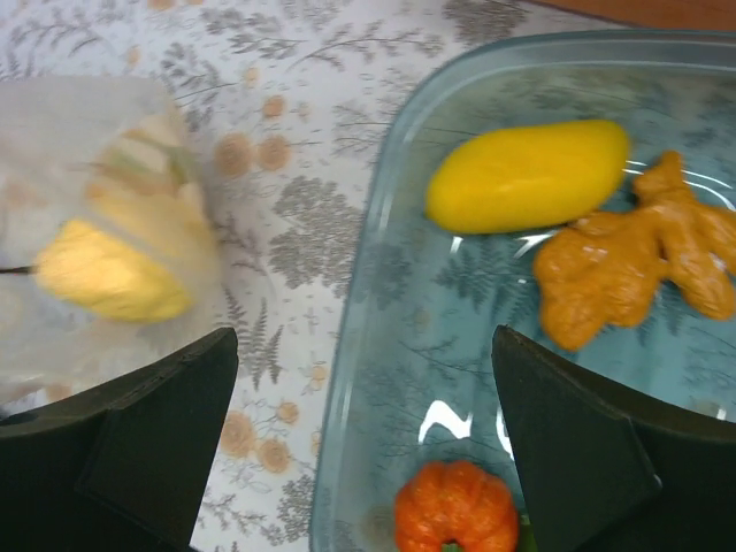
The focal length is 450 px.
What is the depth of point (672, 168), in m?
0.26
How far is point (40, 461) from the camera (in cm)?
6.1
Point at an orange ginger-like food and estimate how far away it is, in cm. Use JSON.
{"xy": [599, 273], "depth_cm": 25.8}
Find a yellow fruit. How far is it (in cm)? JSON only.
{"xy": [524, 177], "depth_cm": 25.1}
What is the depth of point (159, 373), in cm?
10.2
